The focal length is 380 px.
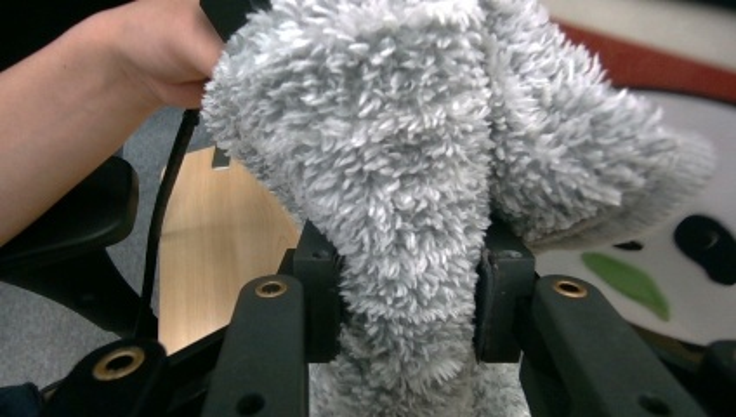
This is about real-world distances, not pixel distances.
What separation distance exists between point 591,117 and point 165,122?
4.923 feet

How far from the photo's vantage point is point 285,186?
0.087m

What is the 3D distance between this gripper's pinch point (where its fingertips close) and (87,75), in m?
0.214

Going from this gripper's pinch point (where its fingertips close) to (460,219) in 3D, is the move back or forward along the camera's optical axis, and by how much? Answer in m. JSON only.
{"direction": "back", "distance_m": 0.035}

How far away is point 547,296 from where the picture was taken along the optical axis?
0.231 ft

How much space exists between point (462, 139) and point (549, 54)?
24 millimetres

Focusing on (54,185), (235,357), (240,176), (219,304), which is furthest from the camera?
(240,176)

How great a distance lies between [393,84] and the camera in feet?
0.224

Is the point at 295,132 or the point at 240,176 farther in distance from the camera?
the point at 240,176

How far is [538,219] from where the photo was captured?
82 mm

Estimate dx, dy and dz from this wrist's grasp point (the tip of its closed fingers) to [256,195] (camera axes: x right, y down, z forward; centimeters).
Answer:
(-12.9, -2.3, 29.7)

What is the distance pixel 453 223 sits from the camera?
0.254 feet

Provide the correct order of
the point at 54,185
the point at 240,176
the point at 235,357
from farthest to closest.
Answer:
the point at 240,176
the point at 54,185
the point at 235,357

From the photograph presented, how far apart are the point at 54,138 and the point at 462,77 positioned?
0.264 m

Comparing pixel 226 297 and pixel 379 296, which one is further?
pixel 226 297

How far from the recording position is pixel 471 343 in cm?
8.5

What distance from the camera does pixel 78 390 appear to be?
0.168ft

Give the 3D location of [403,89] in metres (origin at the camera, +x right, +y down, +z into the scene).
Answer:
(0.007, -0.022, 0.069)

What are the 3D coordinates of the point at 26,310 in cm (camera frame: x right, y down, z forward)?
(-96.2, 28.5, 106.1)

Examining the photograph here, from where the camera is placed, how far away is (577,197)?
74mm

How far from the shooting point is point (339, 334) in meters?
0.083

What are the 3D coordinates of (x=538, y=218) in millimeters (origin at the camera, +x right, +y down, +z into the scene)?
(38, 2, 82)

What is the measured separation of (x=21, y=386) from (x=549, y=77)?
0.478m

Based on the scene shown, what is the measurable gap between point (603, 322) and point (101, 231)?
32.8 cm

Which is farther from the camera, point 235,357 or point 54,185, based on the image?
point 54,185

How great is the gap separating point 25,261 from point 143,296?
170 millimetres

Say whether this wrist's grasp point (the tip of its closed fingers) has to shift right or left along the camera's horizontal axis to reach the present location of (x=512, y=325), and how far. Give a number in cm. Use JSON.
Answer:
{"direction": "right", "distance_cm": 2.2}
